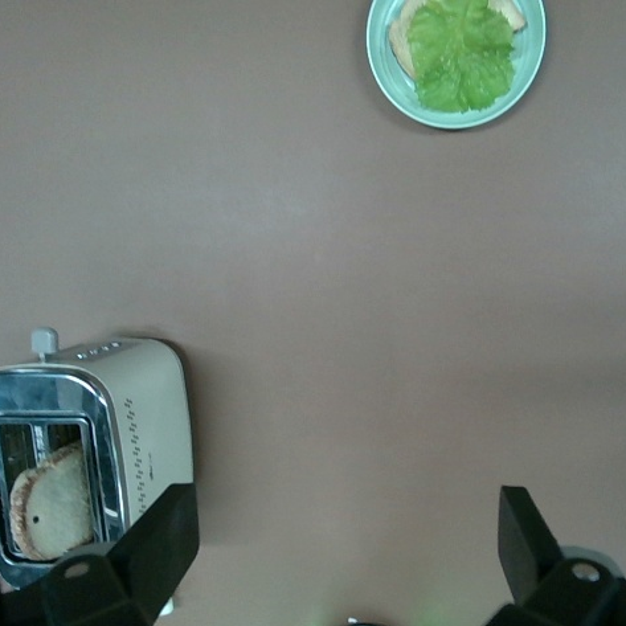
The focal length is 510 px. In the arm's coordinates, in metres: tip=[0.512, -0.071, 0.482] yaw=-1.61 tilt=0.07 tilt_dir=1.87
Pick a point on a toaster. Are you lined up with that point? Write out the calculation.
Toaster: pixel (98, 449)
Spot straight below the gripper: (399, 329)
Offset right in the picture ≈ -0.294 m
Offset up in the picture ≈ -0.095 m
Picture right, in the arm's axes = (cos(yaw), sin(yaw)) = (cos(-1.61), sin(-1.61)) = (-0.039, -0.999)
Picture up, in the arm's axes = (-sin(yaw), cos(yaw)) = (0.999, -0.039)
Move = offset right × picture right + offset up × picture up = -0.294 × (-0.039, -0.999) + (-0.095) × (0.999, -0.039) = (-0.083, 0.297) m
New position = tip + move = (0.512, -0.071) + (-0.083, 0.297) = (0.429, 0.226) m
Distance to move = √((-0.083)² + 0.297²) = 0.308 m
Lined up (within 0.02 m)? 0.308 ≥ 0.02, so no
